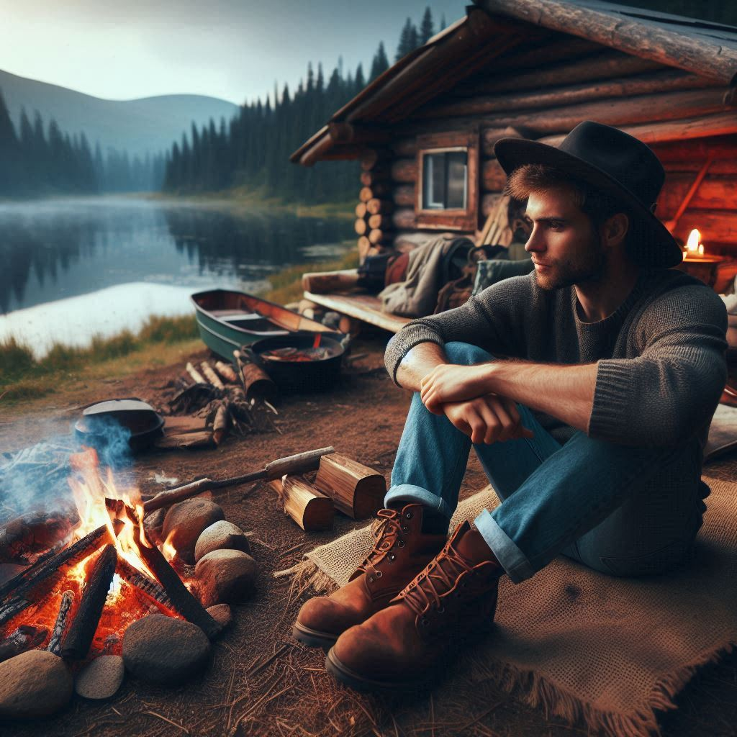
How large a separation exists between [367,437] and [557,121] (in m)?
4.44

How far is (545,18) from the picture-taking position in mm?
5500

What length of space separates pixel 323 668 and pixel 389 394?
3.95 m

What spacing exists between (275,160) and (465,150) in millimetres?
57381

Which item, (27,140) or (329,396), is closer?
(329,396)

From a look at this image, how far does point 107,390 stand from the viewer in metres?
6.69

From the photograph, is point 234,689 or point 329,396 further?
point 329,396

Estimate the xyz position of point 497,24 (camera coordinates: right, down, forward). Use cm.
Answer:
(136, -362, 614)

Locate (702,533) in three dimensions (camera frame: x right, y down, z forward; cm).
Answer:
(147, 73, 256)

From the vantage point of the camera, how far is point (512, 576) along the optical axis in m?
1.80

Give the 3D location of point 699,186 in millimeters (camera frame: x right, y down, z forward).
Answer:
(3278, -1804, 5758)

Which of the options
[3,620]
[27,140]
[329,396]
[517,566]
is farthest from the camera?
[27,140]

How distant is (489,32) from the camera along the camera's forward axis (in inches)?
249

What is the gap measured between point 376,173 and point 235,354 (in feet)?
13.3

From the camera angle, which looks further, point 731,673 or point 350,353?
point 350,353

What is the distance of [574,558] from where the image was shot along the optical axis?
236 centimetres

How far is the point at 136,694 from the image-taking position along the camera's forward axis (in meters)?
2.00

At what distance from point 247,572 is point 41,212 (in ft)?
178

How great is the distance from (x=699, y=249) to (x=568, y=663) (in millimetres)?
4502

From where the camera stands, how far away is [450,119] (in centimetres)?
795

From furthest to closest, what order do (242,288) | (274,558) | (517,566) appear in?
1. (242,288)
2. (274,558)
3. (517,566)

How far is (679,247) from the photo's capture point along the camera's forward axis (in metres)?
2.06

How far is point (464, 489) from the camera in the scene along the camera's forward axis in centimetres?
364
